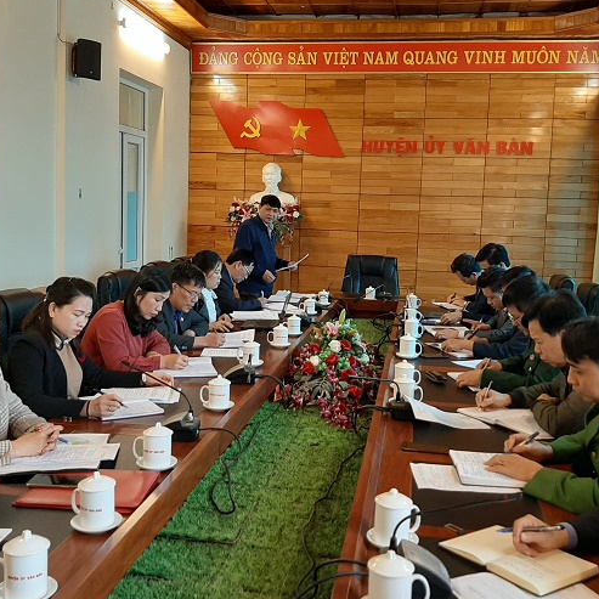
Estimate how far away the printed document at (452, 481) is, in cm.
212.4
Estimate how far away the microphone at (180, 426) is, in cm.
252.1
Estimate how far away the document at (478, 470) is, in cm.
231.1
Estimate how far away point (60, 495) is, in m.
2.04
